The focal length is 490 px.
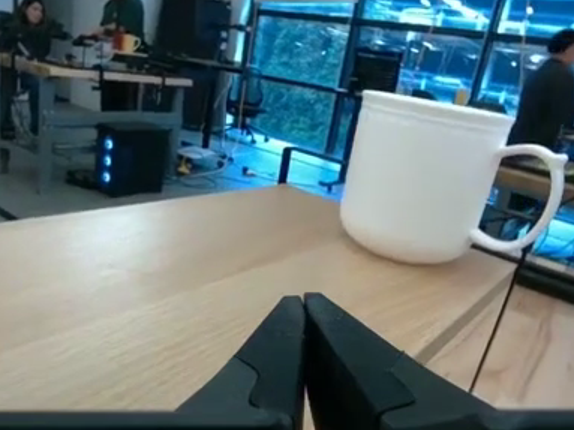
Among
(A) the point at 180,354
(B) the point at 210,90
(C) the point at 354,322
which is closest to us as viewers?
(C) the point at 354,322

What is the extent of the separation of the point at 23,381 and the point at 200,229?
0.152 meters

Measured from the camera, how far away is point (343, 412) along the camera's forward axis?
0.072 metres

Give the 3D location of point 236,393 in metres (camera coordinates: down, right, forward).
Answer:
(0.023, -0.007, 0.061)

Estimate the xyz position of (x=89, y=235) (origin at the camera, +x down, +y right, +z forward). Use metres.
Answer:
(0.011, -0.104, 0.247)

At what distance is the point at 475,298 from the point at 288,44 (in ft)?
16.195

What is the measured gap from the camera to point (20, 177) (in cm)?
320.2

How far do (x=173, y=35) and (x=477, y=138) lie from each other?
395.8 cm

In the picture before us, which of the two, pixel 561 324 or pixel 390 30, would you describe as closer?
pixel 561 324

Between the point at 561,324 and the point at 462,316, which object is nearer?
the point at 462,316

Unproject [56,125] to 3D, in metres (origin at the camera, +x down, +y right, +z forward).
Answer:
(-0.563, -1.447, 2.958)

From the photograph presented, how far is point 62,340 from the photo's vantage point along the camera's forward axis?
6.37 inches

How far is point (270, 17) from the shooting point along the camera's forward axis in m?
4.965

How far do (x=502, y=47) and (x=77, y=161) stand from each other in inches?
141.10

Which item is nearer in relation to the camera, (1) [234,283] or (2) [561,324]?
(1) [234,283]

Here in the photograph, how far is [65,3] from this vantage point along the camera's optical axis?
400.2cm

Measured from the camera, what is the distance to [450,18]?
437.5 centimetres

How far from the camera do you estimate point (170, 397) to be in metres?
0.147

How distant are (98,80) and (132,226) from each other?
310.0 cm

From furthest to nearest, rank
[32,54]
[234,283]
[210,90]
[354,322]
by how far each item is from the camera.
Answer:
[210,90] > [32,54] > [234,283] > [354,322]

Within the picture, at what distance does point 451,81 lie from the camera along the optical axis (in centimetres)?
442.1

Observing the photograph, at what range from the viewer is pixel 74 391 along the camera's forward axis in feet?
0.461

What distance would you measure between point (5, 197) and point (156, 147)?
0.986 m
